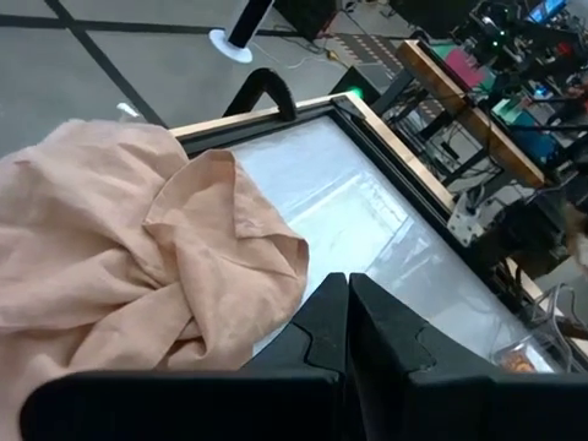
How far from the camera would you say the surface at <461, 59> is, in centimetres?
It's about 173.9 centimetres away.
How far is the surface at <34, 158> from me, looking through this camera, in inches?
Close to 11.7 inches.
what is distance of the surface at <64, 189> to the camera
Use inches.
About 11.5 inches from the camera.
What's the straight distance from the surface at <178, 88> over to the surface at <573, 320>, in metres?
It comes to 1.932 metres.
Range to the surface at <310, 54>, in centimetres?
Close to 336.8 centimetres.
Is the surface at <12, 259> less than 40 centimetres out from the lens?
yes
